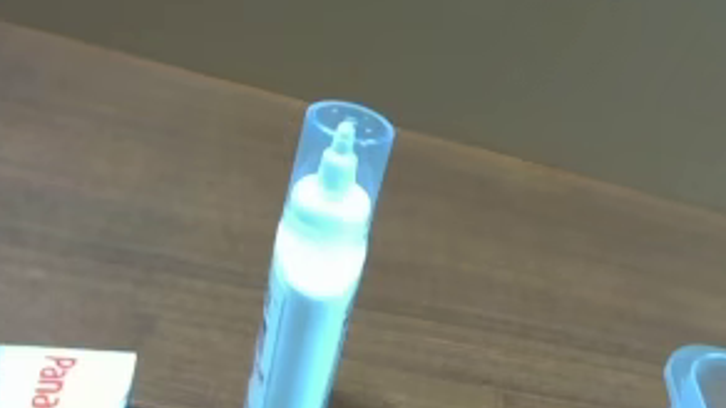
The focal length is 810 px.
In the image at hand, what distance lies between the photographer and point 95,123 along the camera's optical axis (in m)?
0.521

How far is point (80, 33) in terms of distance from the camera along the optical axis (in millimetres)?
619

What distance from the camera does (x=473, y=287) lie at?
45.6 centimetres

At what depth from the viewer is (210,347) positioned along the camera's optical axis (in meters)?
0.368

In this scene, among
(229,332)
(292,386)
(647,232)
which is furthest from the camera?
(647,232)

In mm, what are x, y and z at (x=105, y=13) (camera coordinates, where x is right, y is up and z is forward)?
(-179, 134, 609)

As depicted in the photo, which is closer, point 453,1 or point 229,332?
point 229,332

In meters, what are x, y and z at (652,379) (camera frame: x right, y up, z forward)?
(0.156, -0.095, 0.415)

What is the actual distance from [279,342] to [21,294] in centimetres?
14.9

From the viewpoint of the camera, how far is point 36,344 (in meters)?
0.349

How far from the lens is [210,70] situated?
24.45 inches

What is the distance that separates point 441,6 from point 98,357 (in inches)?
14.40

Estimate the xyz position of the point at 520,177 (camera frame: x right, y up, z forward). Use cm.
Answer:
(11.9, 1.9, 59.8)

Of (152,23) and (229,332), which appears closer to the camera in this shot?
(229,332)

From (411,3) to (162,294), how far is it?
291 millimetres

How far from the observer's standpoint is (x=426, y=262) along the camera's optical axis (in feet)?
1.529

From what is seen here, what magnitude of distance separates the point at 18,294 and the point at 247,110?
24.7cm

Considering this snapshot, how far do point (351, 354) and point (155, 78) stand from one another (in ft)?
0.974

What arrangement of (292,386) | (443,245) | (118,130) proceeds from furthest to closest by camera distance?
(118,130), (443,245), (292,386)

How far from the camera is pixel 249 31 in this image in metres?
0.602

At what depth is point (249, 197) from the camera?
486mm

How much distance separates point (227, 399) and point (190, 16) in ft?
1.125

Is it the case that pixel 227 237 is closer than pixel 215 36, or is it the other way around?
pixel 227 237
